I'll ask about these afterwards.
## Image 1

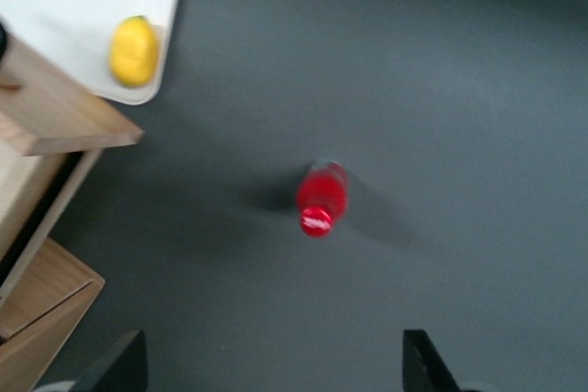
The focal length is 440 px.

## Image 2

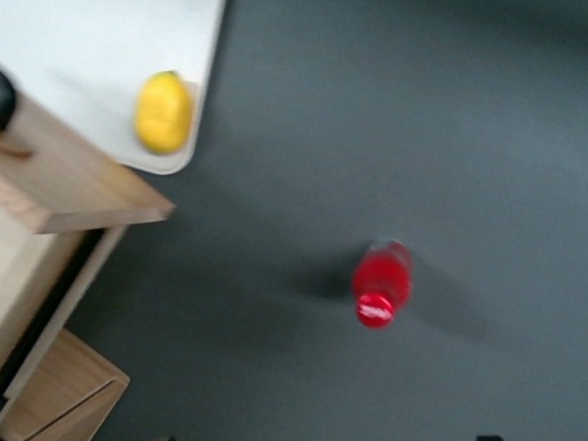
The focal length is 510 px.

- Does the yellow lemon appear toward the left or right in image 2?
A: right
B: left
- B
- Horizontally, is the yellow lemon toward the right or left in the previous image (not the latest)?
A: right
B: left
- B
